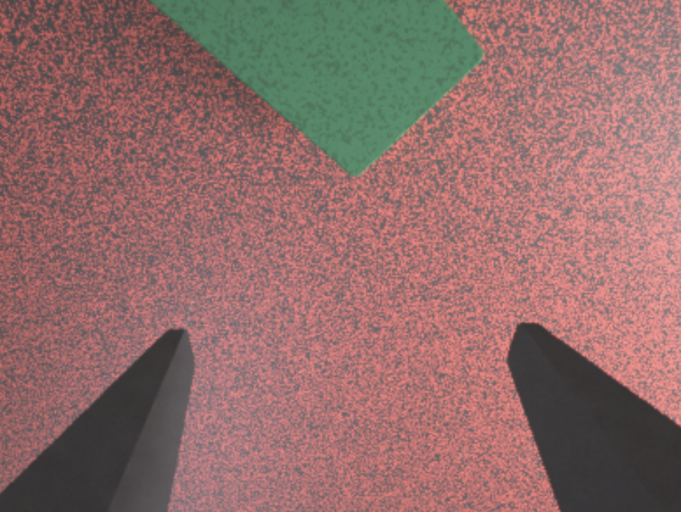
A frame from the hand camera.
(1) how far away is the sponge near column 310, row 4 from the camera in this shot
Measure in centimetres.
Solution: 15.6 cm
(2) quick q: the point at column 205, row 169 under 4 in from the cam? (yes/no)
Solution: no
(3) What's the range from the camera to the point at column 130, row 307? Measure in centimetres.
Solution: 28.3 cm
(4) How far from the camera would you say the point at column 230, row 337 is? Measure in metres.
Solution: 0.305 m
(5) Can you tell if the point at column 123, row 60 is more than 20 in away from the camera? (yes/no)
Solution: no
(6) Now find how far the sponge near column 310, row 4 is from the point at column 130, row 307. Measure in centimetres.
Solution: 21.1 cm
